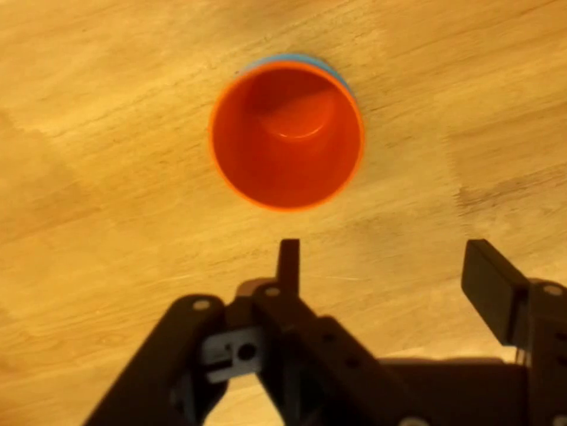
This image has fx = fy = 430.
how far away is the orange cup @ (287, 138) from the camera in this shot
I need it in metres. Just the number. 0.308
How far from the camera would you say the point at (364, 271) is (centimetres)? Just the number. 37.2
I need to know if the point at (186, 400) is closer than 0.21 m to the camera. Yes.
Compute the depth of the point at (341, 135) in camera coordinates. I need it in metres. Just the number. 0.265
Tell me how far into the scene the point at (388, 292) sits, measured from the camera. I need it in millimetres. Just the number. 381
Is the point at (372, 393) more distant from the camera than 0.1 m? No.
